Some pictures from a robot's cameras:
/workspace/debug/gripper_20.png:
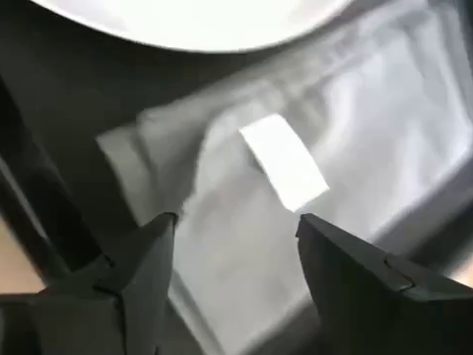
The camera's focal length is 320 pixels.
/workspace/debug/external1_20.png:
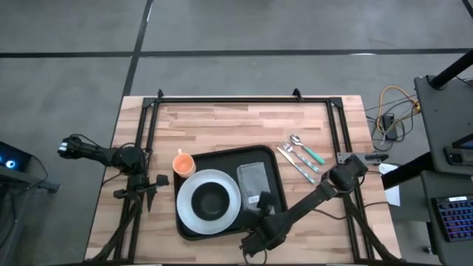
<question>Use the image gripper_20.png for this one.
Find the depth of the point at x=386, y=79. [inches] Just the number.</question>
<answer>8.3</answer>
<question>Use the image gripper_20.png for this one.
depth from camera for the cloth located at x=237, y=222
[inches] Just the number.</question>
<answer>6.5</answer>
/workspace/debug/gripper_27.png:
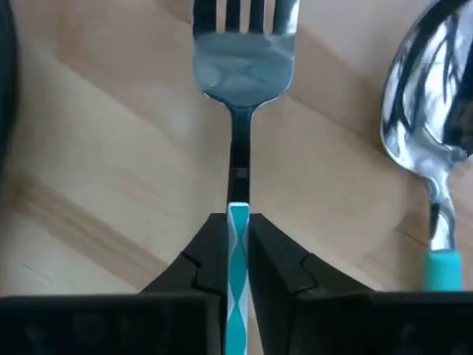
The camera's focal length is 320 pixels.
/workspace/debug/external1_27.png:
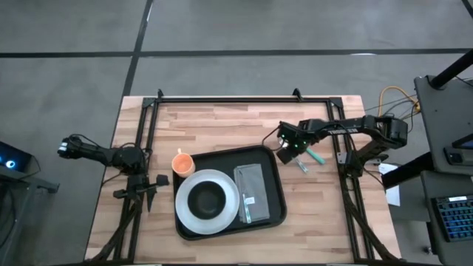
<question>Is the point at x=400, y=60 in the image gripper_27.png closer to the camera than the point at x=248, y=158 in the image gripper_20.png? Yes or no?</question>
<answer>Yes</answer>
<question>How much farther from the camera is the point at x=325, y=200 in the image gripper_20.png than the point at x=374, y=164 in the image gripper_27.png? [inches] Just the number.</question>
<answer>2.9</answer>
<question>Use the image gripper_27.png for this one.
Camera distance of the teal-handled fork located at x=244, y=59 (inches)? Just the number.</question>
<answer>3.7</answer>
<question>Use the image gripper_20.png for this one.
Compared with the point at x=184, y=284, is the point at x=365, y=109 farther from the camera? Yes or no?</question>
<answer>Yes</answer>
